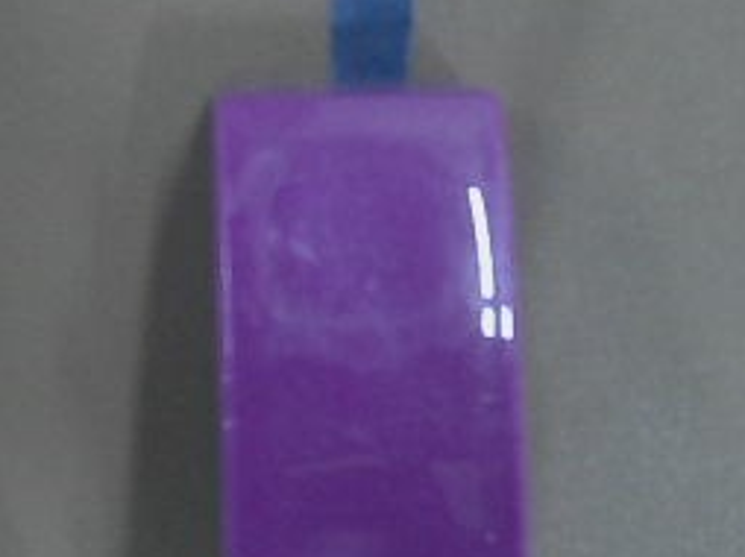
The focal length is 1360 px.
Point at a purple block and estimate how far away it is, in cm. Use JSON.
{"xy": [368, 206], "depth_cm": 14.1}
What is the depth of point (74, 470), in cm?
17.0
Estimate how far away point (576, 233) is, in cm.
16.7
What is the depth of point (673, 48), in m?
0.164
